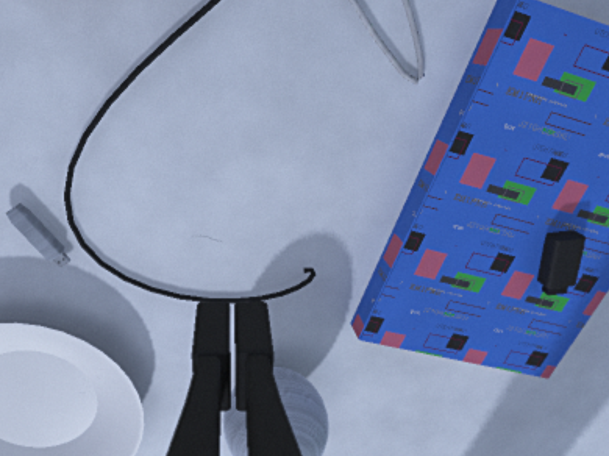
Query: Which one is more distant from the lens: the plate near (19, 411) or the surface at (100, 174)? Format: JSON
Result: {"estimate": "plate near (19, 411)"}
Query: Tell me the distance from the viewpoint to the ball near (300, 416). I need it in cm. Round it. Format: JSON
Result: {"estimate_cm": 27}
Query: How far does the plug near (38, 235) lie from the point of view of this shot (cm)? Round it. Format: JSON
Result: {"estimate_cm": 24}
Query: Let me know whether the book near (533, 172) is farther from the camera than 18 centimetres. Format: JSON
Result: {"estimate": true}
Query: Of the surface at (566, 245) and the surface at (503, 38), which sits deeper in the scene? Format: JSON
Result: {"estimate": "surface at (566, 245)"}
